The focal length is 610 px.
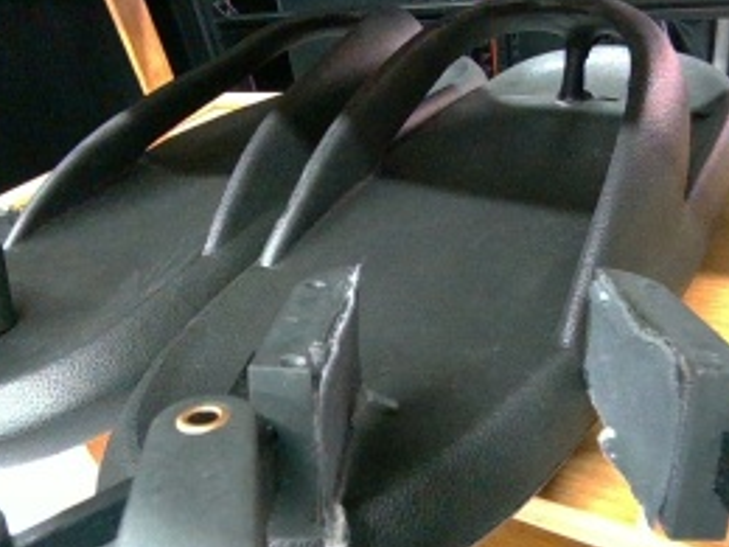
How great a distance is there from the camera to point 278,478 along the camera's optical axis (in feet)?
0.238

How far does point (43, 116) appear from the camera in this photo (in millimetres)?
1243

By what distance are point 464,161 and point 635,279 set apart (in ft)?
0.405

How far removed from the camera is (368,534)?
84 millimetres

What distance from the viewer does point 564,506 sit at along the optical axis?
0.313 ft

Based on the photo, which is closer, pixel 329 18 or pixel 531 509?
pixel 531 509

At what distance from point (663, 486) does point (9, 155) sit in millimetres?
1345

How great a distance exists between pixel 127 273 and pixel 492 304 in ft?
0.360

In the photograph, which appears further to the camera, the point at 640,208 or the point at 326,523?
the point at 640,208

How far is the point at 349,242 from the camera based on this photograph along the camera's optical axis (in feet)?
0.575

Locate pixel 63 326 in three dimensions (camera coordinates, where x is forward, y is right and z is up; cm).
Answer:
(16.6, -7.8, -1.4)

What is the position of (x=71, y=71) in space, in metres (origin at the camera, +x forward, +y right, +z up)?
(1.275, -0.580, 0.404)

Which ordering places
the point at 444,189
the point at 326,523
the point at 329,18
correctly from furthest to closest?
the point at 329,18
the point at 444,189
the point at 326,523

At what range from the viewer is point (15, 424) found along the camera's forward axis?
15.0 centimetres

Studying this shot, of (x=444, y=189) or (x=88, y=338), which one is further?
(x=444, y=189)

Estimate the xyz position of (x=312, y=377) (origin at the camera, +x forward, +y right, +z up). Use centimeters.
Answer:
(7.0, -0.6, -1.2)

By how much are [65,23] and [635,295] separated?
1406mm

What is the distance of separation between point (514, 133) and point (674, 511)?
17.1cm

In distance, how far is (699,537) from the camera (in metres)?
0.071

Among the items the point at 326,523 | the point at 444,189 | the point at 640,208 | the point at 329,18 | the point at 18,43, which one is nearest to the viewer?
the point at 326,523

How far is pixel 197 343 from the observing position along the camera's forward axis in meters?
0.135

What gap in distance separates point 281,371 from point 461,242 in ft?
0.342

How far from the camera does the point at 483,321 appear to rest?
124 mm
